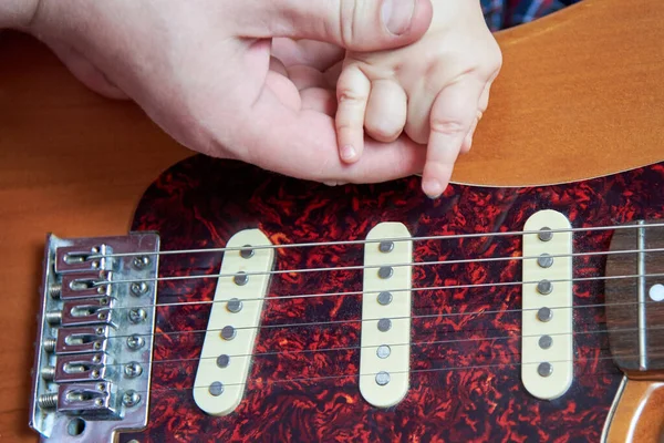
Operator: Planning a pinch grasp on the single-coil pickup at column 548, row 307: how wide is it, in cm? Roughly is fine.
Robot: Approximately 2 centimetres.
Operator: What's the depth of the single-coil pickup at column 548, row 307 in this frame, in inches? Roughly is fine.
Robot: About 17 inches.
